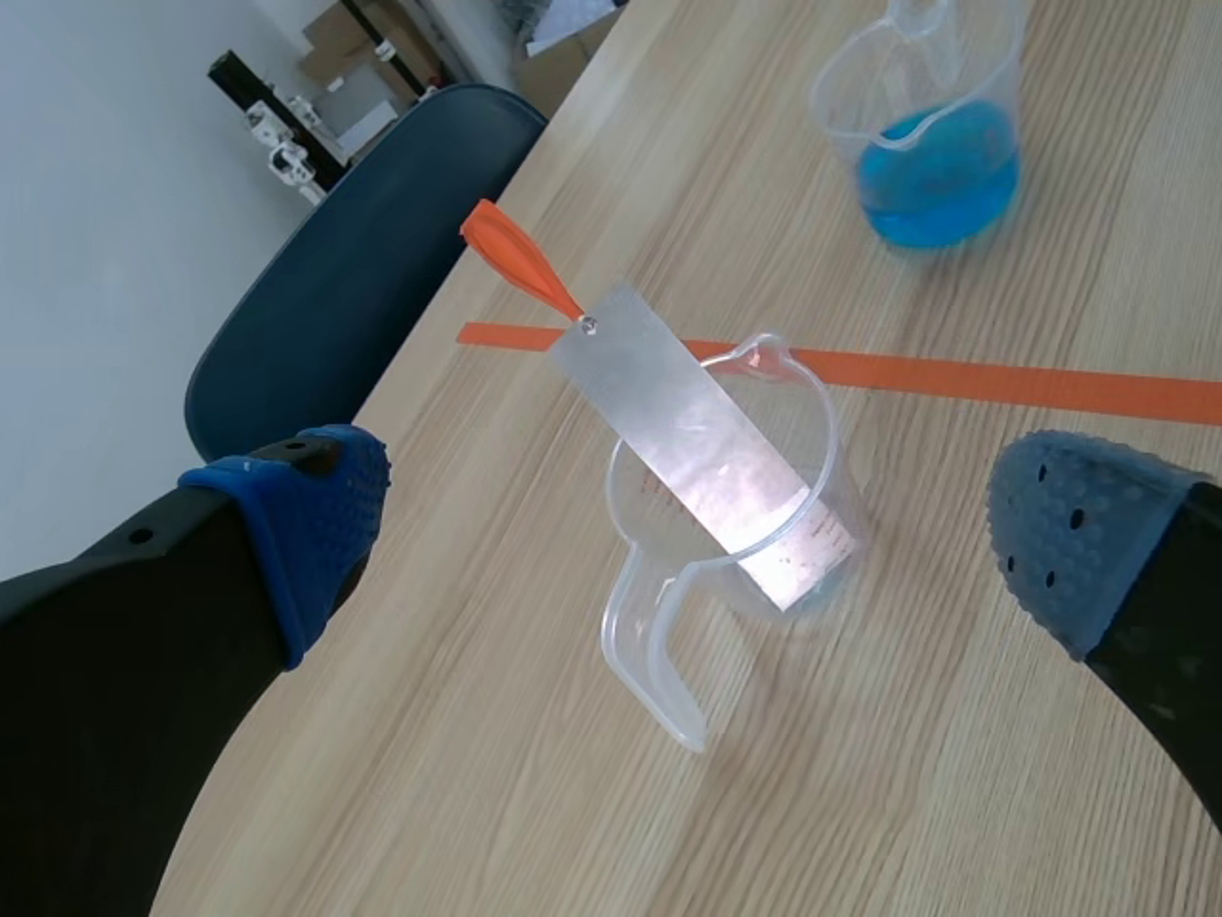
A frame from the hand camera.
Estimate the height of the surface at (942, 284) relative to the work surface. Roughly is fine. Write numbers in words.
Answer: Zero centimetres
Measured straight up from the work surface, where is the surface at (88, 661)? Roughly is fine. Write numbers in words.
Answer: Twenty-seven centimetres
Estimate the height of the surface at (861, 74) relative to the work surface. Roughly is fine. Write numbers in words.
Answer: Seven centimetres
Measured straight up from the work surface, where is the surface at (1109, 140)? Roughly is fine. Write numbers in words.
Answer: Zero centimetres
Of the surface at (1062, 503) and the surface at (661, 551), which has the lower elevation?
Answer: The surface at (661, 551)
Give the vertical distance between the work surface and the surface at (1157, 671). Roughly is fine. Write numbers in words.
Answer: Twenty centimetres
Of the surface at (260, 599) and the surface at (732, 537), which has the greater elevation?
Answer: The surface at (260, 599)
